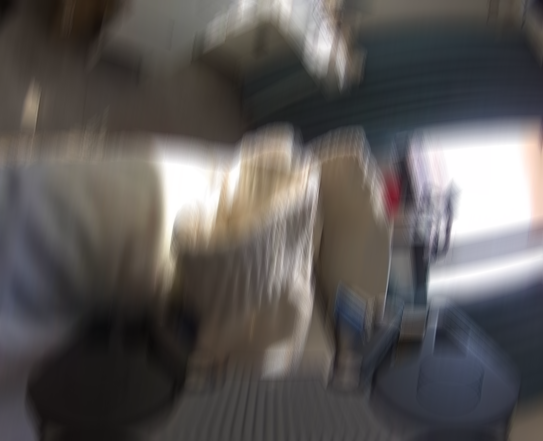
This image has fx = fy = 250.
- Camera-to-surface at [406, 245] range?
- 1.5 m
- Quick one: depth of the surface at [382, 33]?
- 1.2 m
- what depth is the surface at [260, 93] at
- 1.6 m
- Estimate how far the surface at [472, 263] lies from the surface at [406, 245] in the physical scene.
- 0.6 m
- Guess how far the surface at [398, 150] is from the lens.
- 1.4 m
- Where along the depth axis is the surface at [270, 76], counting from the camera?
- 1.5 m
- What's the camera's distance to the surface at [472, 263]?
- 1.4 m
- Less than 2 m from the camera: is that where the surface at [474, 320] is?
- yes
